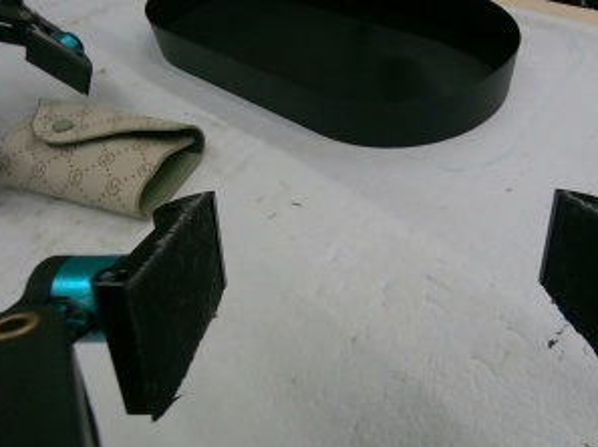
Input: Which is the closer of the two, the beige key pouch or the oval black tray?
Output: The beige key pouch.
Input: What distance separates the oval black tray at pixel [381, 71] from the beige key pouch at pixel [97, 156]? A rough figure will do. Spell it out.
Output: Seven inches.
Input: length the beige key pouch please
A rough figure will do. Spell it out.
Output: Four inches.
